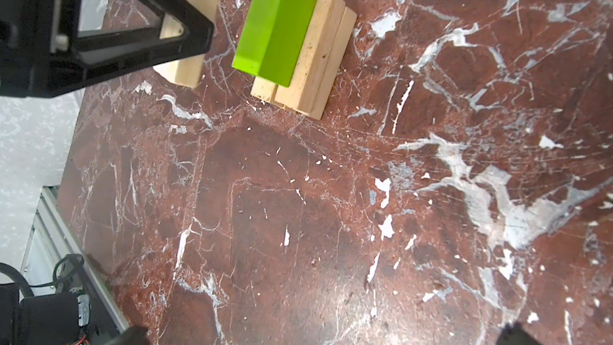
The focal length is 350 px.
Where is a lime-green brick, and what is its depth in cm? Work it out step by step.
Position in the image: (282, 5)
Edges: (247, 18), (304, 37)
Size in pixels = √((304 − 247)² + (37 − 18)²) = 60 px
Real size ≈ 3.8 cm
Depth = focal length × real size / size in pixels = 350 × 3.8 / 60 = 22.2 cm
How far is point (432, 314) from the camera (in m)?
0.188
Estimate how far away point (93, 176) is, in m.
0.514
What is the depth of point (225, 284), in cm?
29.7
